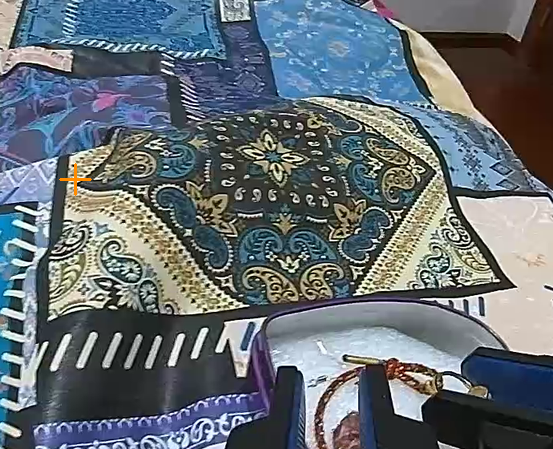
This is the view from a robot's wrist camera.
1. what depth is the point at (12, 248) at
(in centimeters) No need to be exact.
roughly 20 centimeters
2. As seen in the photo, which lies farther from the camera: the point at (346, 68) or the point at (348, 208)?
the point at (346, 68)
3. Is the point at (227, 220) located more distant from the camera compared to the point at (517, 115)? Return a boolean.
false
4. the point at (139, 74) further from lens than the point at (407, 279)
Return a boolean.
true
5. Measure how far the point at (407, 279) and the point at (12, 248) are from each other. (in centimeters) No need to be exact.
roughly 19 centimeters
